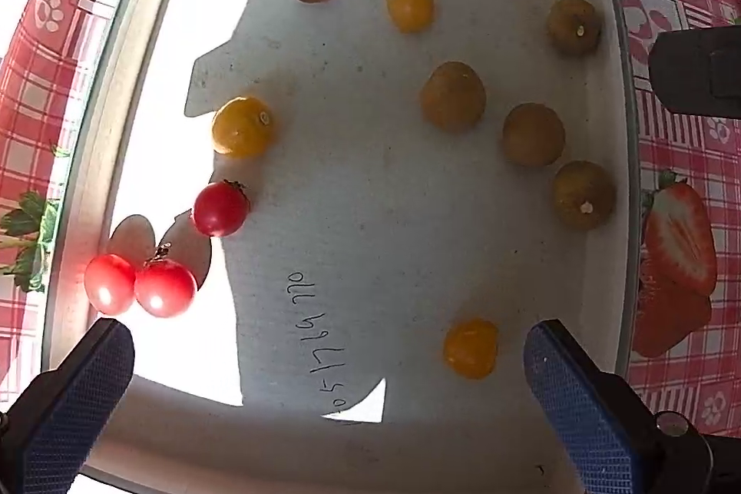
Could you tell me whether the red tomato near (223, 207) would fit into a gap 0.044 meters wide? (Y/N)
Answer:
Y.
